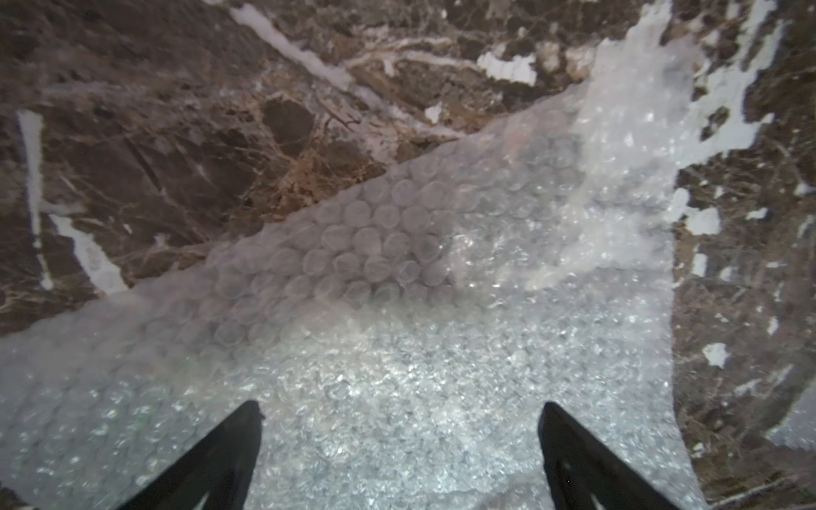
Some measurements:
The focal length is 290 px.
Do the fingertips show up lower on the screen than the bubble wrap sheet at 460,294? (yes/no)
Yes
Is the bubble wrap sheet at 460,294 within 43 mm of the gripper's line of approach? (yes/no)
Yes
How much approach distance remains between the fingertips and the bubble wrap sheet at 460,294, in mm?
Approximately 45 mm
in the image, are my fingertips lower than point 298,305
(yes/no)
Yes
